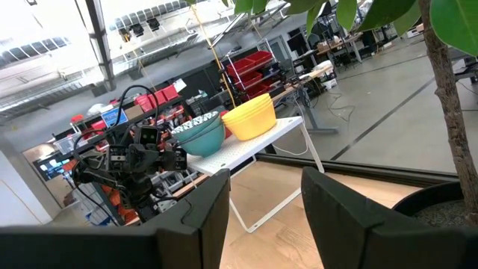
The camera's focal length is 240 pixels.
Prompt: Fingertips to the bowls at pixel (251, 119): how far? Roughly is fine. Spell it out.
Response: fifteen inches

